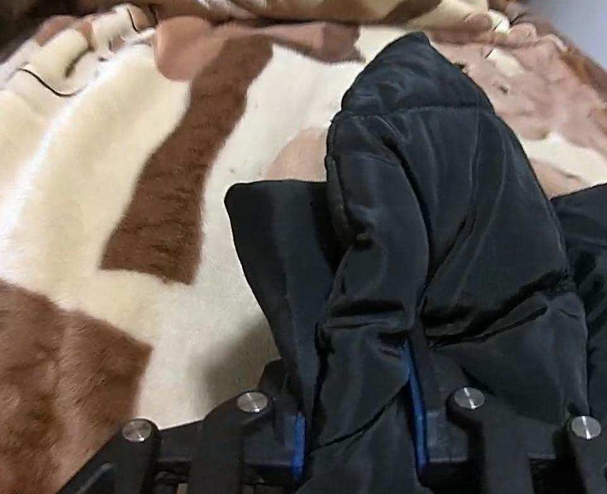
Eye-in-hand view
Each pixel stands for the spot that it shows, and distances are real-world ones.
The straight-line distance between the point at <290, 123> and the point at <108, 339> is 25.1 centimetres.
The depth gap between the point at <305, 4> and the farther point at <547, 2> is 128.7 centimetres.
In camera coordinates, the point at <546, 188> has a depth of 40.1 centimetres.
Of the point at <290, 123> and the point at <108, 339>, the one sitting further away is the point at <290, 123>.
The actual distance between the point at <547, 2> and the point at <535, 98> is close to 210.7 centimetres.
The depth of the point at <379, 294> is 8.2 centimetres.
The range from the camera to the point at <535, 98> is 57.3 centimetres.
